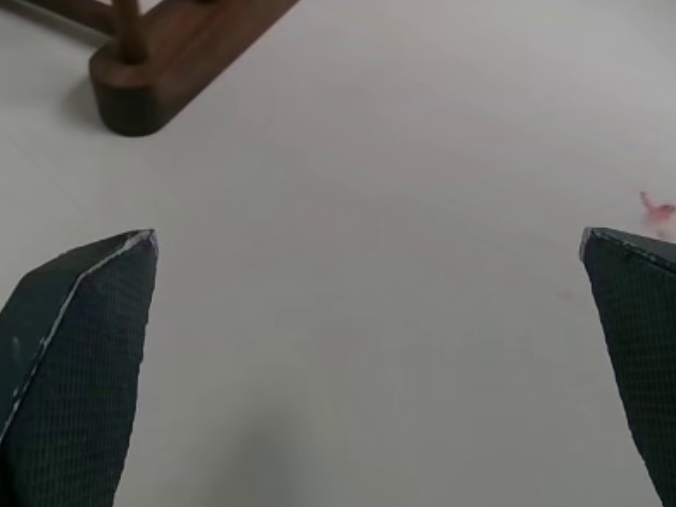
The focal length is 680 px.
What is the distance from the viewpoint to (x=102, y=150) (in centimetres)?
19.9

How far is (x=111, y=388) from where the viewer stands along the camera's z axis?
0.082 meters

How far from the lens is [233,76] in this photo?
222mm

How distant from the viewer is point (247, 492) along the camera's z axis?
13.6 centimetres

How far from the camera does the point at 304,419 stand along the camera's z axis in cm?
14.7

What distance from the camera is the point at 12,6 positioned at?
0.768 feet

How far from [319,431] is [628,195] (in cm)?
11.7

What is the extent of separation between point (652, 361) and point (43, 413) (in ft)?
0.232

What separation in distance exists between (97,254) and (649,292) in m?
0.069

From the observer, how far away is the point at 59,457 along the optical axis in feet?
0.220

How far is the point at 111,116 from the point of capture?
7.74 inches

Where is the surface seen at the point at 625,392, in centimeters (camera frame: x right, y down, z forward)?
(4.0, 1.9, 9.7)

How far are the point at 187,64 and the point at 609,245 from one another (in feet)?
0.477

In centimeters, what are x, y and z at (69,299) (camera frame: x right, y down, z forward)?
(-2.9, 0.5, 7.2)

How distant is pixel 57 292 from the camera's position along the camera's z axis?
73 millimetres

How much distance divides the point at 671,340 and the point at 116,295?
6.7cm

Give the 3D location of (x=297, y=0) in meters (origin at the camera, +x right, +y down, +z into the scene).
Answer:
(-0.015, -0.096, 0.249)
